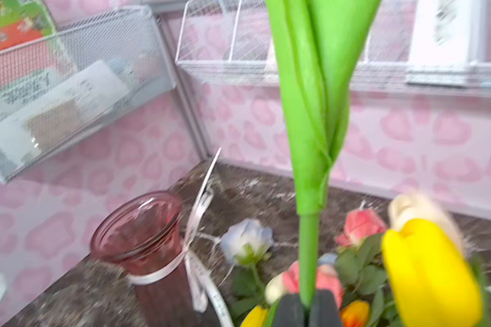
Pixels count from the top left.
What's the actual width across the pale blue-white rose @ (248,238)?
About 7cm
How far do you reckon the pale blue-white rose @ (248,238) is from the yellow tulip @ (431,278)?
About 45cm
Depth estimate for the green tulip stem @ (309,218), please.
About 8cm
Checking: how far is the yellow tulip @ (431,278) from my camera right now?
About 14cm
